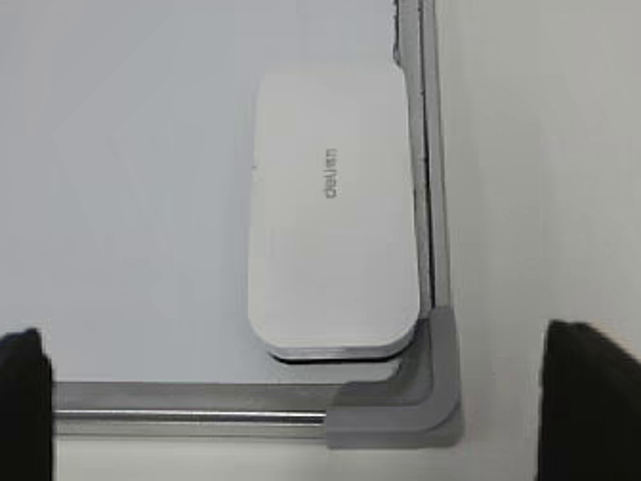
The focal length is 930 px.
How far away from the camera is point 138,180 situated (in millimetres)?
404

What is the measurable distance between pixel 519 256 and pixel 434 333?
0.183ft

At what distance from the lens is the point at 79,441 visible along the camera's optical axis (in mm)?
353

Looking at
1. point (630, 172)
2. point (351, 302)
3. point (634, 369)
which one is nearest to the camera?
point (634, 369)

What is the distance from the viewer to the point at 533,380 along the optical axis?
35.3 centimetres

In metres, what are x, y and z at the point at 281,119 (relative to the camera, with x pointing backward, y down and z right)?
(-0.385, -0.050, -0.016)

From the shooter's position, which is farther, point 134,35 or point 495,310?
point 134,35

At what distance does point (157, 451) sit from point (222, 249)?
84 millimetres

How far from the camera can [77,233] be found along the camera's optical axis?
1.287ft

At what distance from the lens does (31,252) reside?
0.389 metres

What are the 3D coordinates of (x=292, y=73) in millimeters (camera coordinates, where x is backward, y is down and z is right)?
(-399, -72, -12)

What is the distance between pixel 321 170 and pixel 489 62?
114 mm

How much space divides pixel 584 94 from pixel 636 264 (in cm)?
8.6

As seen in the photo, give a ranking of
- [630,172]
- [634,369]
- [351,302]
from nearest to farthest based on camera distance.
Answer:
[634,369] < [351,302] < [630,172]

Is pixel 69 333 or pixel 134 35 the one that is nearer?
pixel 69 333

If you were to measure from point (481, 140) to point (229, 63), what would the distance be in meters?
0.122

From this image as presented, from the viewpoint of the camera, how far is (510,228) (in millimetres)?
386

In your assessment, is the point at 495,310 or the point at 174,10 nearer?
the point at 495,310

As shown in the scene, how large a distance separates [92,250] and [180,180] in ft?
0.157

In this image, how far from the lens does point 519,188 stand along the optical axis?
0.395m

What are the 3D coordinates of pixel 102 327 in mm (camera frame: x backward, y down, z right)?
(-370, 34, -86)

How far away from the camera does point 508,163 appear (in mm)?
402

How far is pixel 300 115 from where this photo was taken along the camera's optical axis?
1.268 ft
